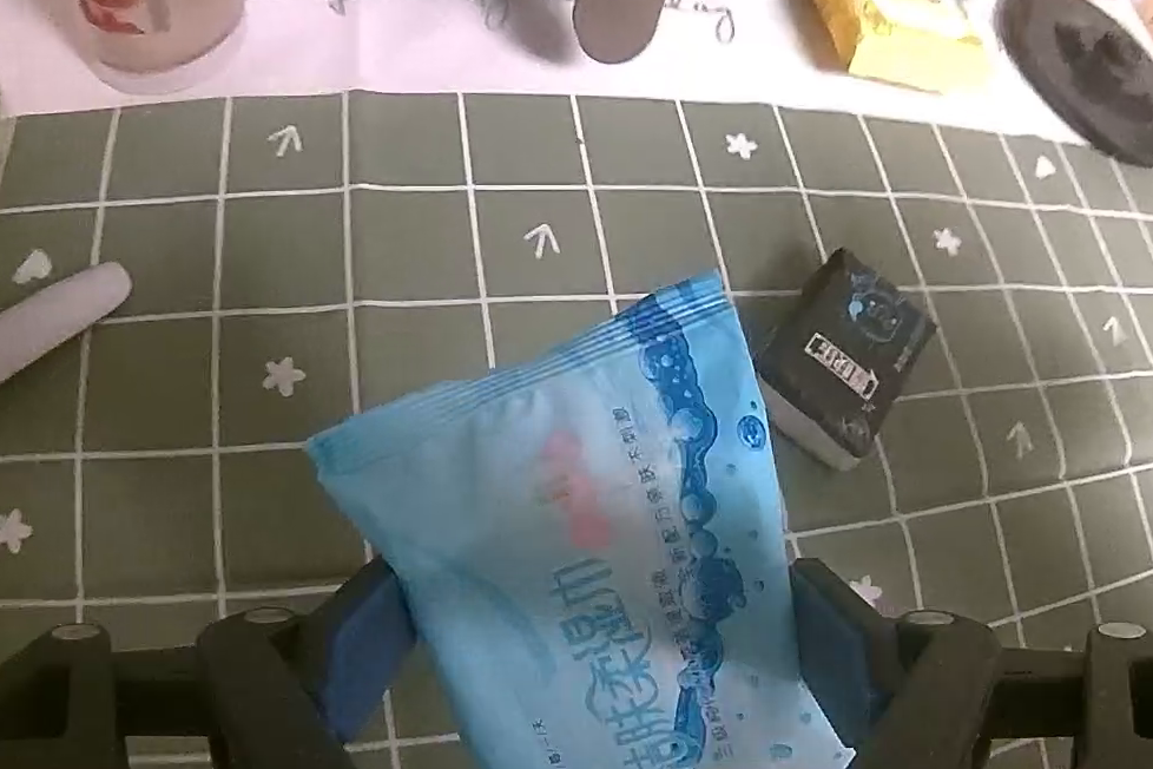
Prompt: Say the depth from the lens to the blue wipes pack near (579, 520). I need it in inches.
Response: 5.4 inches or so.

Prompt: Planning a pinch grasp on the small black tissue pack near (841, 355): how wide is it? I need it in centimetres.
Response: It's about 5.0 centimetres across.

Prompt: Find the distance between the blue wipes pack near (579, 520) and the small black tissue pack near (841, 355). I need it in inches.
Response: That's roughly 7.7 inches.

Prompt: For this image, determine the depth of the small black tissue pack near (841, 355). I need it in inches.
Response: 12.2 inches from the camera.

